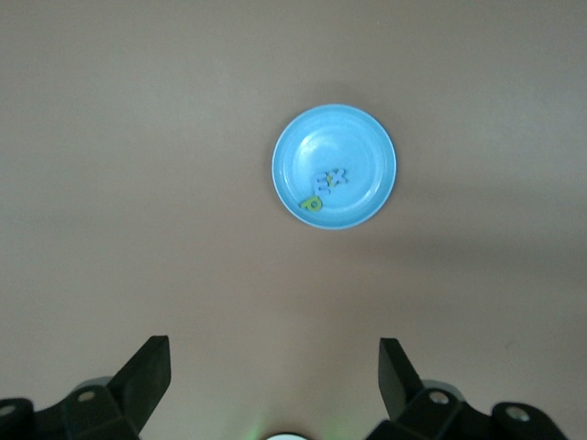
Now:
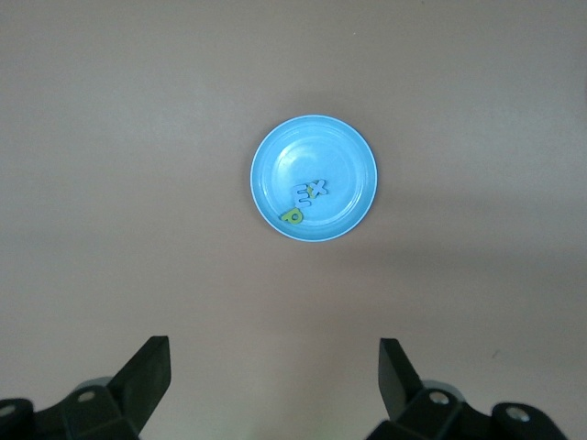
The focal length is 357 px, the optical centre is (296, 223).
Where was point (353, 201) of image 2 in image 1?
[372, 190]
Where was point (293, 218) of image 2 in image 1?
[313, 206]
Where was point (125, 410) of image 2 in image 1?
on the gripper
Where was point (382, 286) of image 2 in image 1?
[397, 274]
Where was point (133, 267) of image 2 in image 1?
[159, 249]
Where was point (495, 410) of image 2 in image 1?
on the gripper
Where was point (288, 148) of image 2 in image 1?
[309, 137]
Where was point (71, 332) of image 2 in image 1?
[101, 308]
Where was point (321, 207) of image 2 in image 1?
[340, 195]
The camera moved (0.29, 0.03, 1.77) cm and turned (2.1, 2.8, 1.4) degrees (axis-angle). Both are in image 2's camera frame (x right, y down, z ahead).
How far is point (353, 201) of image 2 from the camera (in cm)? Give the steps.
Same point in image 1: (372, 190)
Lens distortion: small
With the camera's turn undone = (372, 190) rotated by (-2.1, -2.8, -1.4) degrees = (353, 202)
Disparity in y = 202 - 201 = 1 px, too small to triangulate
Depth by eye ~ 58.2 cm
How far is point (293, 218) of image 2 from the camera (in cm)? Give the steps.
Same point in image 1: (313, 206)
Lens distortion: small
With the camera's turn undone = (313, 206) rotated by (-2.1, -2.8, -1.4) degrees = (295, 219)
Disparity in x = 295 - 293 = 2 px, too small to triangulate
Depth by eye ~ 59.1 cm
